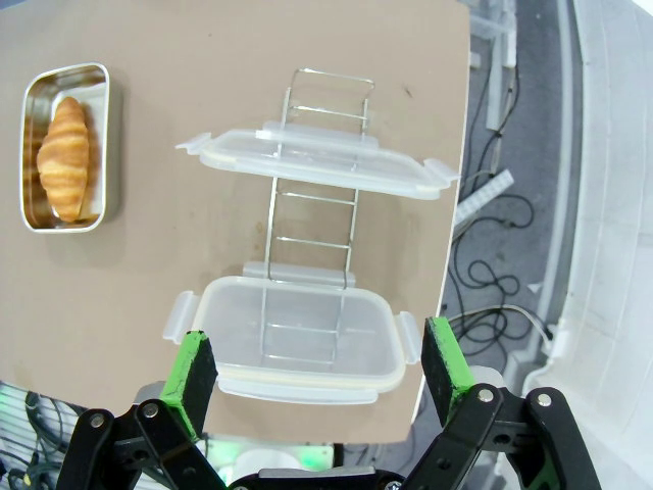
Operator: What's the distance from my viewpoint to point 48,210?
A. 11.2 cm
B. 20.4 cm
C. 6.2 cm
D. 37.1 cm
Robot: D
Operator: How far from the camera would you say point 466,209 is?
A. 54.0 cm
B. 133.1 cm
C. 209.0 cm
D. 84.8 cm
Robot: B
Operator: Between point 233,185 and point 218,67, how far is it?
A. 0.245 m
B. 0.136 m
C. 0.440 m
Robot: B
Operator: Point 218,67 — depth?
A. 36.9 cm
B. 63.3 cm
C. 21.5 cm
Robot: A
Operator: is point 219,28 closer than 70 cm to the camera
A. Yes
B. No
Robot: A
